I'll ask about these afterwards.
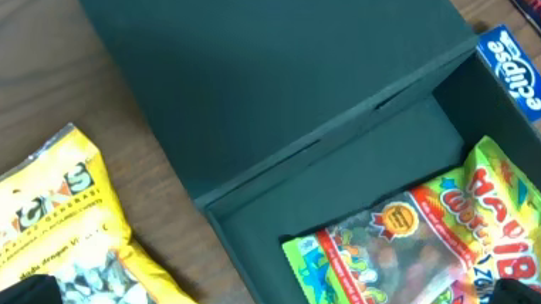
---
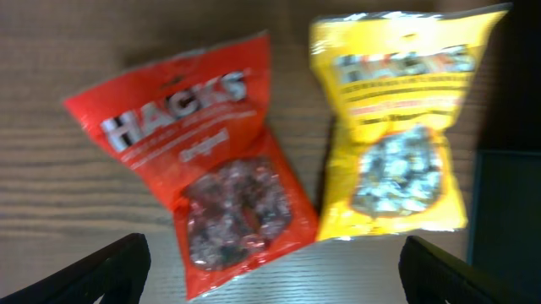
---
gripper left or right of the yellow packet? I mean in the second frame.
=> left
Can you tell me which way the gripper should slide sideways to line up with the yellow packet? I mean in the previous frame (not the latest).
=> left
